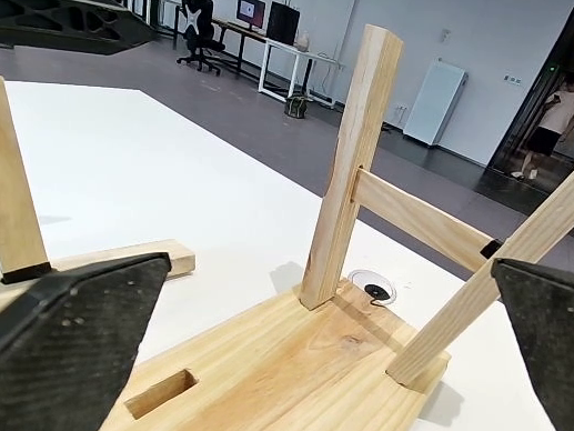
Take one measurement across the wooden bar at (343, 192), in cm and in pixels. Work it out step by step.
Real span: about 21.1 cm
Endpoints: (313, 308), (386, 30)
Span in the image = sqrt((386 - 313)^2 + (308 - 30)^2) = 287 px
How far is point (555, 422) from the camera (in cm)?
7.2
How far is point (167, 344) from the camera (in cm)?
23.5
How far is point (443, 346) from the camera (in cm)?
23.2
